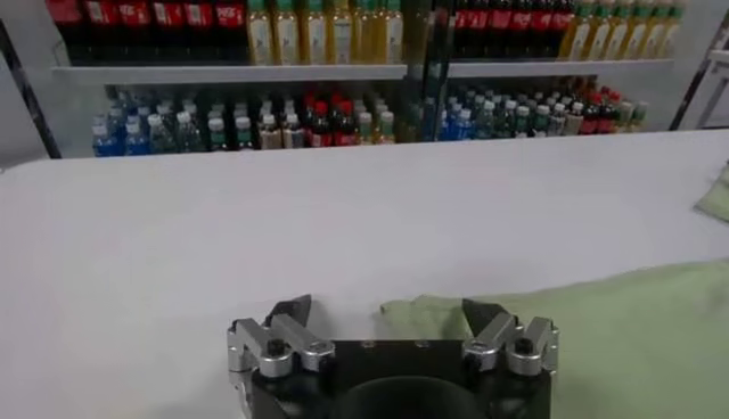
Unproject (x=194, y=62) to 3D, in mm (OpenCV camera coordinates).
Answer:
(-433, -390, 948)

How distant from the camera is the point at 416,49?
1020 mm

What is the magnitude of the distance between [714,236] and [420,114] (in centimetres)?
84.0

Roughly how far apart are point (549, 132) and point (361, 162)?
1.154 meters

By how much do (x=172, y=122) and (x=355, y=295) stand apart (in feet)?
3.242

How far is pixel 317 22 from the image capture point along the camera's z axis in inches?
38.39

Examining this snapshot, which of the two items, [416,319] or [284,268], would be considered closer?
[416,319]

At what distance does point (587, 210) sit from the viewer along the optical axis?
33.8 cm

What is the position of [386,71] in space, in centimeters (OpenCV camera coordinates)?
(6.2, -40.6, 105.7)

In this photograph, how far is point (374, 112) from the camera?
3.985ft

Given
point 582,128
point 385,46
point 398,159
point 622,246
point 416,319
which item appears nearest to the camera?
point 416,319

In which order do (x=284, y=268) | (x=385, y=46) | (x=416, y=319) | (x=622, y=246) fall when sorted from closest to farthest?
(x=416, y=319)
(x=284, y=268)
(x=622, y=246)
(x=385, y=46)

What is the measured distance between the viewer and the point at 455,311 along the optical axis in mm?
232

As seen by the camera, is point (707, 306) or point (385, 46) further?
point (385, 46)

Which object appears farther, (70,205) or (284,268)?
(70,205)

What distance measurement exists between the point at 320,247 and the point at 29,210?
23.5 cm

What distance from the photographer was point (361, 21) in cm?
101.2

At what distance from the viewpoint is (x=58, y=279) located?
9.29 inches

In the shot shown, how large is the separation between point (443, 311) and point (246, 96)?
3.823 ft

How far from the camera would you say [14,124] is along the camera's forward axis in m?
1.447

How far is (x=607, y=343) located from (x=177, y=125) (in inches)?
43.12

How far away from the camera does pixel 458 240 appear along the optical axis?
0.953ft

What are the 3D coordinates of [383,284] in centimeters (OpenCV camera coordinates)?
(1.2, 4.5, 24.8)
